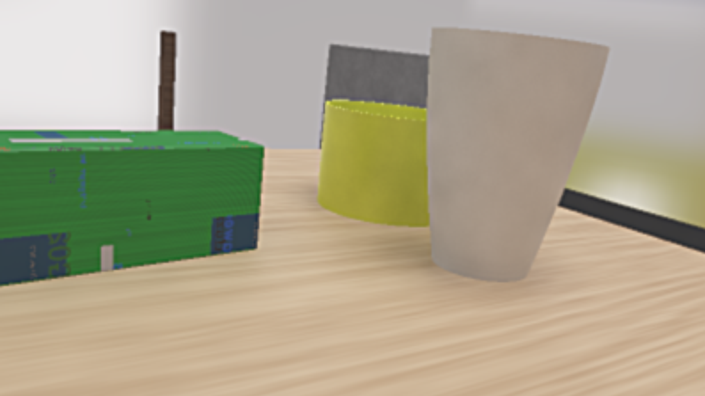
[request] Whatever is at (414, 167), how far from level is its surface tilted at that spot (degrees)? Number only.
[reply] 90
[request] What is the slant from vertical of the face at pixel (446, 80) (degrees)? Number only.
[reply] 6
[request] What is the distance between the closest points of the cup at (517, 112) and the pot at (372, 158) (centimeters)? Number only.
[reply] 3.1
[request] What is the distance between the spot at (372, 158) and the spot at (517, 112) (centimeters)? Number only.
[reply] 12.8
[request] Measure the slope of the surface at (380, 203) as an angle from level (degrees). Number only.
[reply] 89
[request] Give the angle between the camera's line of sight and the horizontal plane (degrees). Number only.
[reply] 13
